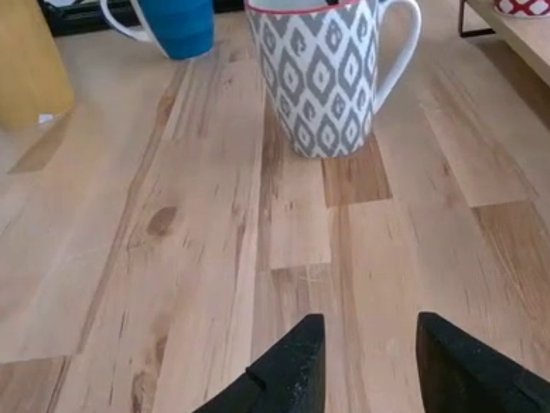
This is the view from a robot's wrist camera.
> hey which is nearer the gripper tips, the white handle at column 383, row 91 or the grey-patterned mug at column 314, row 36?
grey-patterned mug
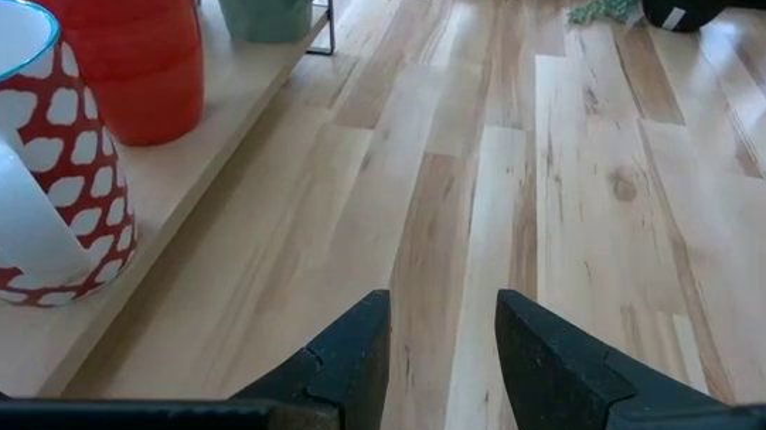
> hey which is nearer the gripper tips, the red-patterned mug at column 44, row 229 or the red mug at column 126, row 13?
red-patterned mug
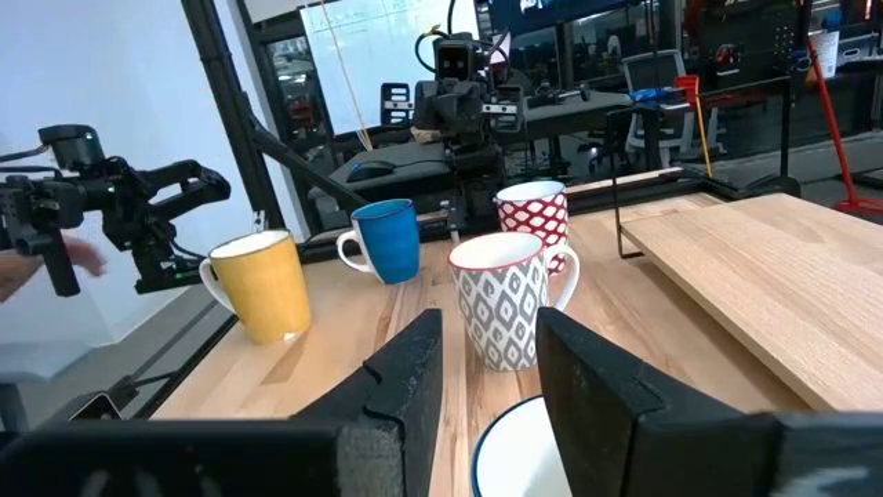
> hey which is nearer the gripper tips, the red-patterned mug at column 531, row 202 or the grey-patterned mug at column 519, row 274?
grey-patterned mug
